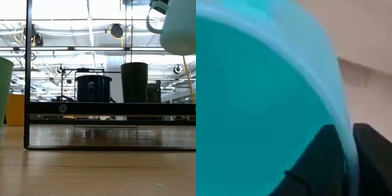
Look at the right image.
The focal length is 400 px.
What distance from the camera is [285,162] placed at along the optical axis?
0.458 ft

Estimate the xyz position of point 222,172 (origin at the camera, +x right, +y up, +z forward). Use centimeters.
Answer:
(-2.5, -2.6, 14.1)

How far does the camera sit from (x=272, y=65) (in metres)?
0.137

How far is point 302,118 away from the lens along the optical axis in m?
0.138

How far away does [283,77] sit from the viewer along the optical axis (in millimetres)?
139

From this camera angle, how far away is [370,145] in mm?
89

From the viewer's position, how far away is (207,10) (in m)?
0.077

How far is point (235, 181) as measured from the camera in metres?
0.140

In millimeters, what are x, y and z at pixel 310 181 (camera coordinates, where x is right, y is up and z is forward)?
(3, -15, 72)

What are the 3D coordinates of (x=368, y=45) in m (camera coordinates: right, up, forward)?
(0.056, 0.039, 0.294)

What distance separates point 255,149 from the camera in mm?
144

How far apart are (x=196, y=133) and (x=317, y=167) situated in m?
0.075

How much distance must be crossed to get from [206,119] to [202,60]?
0.071 feet

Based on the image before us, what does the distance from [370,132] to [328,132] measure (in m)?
0.010

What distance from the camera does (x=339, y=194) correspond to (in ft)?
0.225
